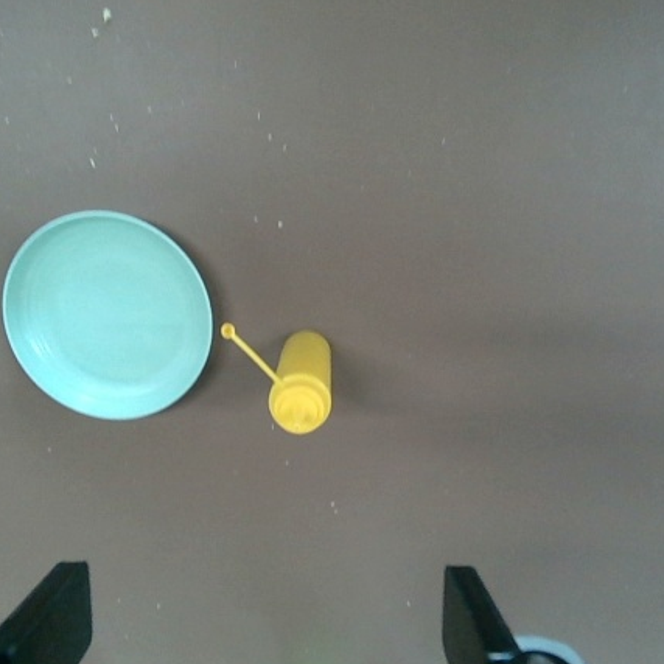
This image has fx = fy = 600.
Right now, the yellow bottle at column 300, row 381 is 290 mm from the gripper tips.
